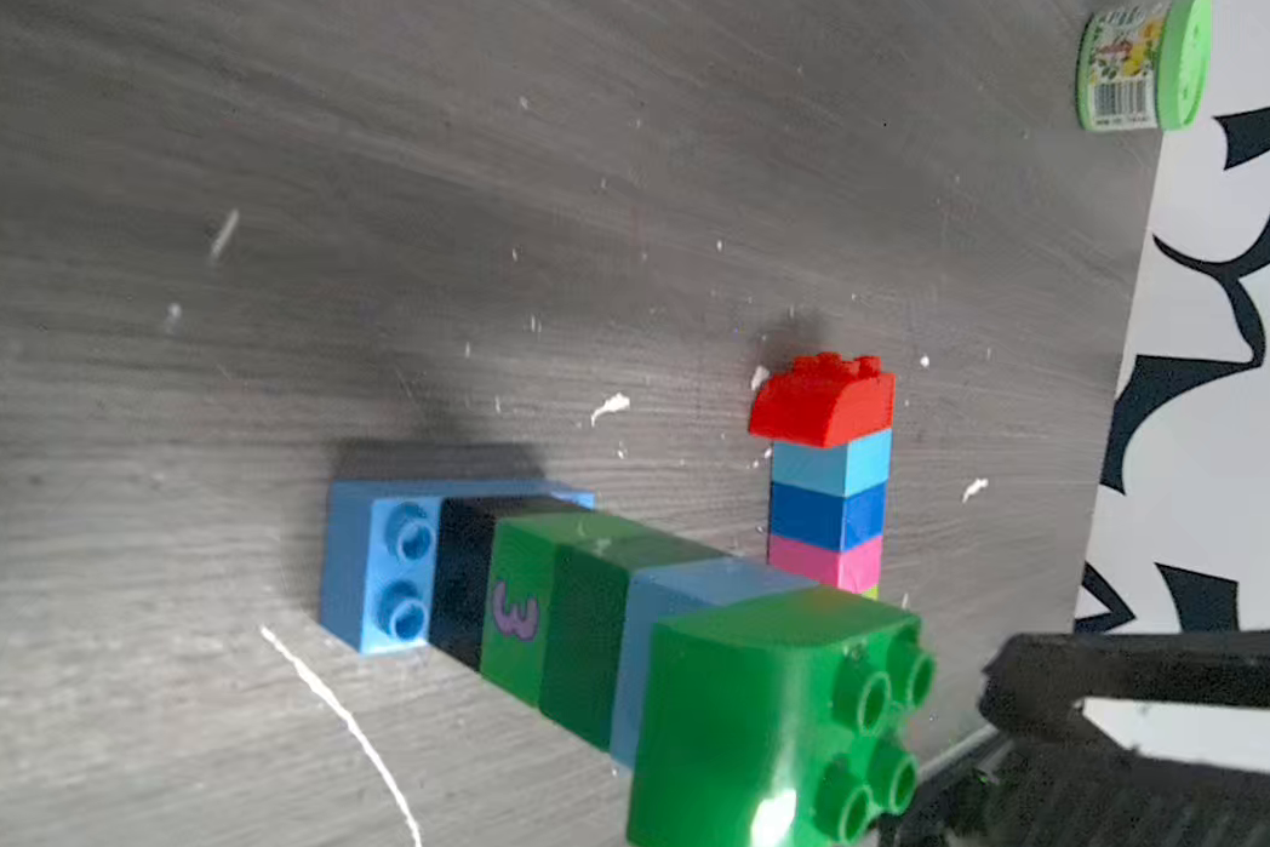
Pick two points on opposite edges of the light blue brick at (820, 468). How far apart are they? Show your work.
Real span ~ 4.2 cm
Opposite edges: (771, 473), (890, 461)
Span in the image = sqrt((890 - 771)**2 + (473 - 461)**2) = 120 px
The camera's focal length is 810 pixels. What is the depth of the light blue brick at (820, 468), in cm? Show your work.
Distance = focal length * real span / span in the image = 810 * 4.2 / 120 = 28.4 cm
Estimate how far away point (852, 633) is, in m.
0.120
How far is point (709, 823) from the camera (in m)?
0.112
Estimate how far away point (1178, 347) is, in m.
0.692
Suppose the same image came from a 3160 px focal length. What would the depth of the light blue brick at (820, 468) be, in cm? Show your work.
Distance = focal length * real span / span in the image = 3160 * 4.2 / 120 = 110.6 cm
